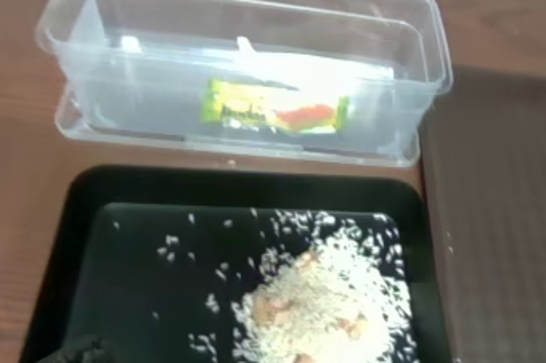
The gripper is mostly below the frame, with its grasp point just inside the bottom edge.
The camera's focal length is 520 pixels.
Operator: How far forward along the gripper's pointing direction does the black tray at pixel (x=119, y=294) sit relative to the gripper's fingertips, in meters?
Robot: Approx. 0.229 meters.
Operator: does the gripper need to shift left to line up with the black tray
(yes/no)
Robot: yes
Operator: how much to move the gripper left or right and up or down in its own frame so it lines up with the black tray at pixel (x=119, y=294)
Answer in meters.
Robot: 0.159 meters left, 0.172 meters down.
